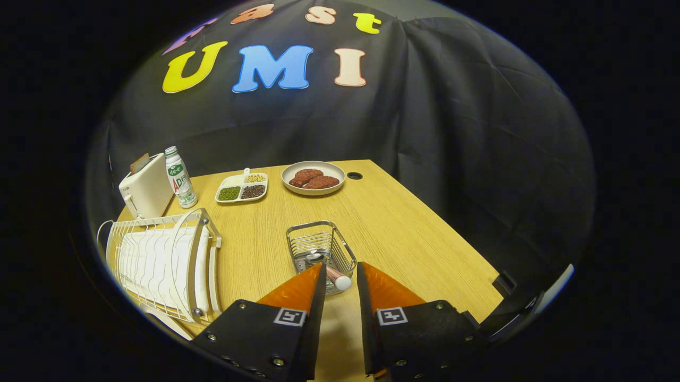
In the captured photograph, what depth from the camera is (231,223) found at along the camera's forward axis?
13.19 inches

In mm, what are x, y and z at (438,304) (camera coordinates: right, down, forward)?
(49, 64, 64)

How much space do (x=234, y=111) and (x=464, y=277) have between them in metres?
0.950

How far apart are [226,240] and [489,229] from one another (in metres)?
0.987

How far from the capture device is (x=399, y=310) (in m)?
0.066

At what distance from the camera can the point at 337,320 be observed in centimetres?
18.7

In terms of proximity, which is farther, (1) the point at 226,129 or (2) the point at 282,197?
(1) the point at 226,129

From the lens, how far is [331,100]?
2.282 ft

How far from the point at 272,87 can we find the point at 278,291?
803 mm

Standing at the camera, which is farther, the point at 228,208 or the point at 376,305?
the point at 228,208

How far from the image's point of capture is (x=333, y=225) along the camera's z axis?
245 mm

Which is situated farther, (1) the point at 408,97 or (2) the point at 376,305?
(1) the point at 408,97

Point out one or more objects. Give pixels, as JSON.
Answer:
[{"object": "small wire basket", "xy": [320, 249]}, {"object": "white dish rack", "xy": [159, 260]}]

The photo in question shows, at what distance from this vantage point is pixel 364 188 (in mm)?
509

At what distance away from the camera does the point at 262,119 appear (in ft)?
2.000

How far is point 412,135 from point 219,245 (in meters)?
1.015

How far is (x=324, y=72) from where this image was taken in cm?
59.8

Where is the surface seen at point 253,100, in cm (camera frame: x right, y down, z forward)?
(-37.9, -46.7, 54.2)
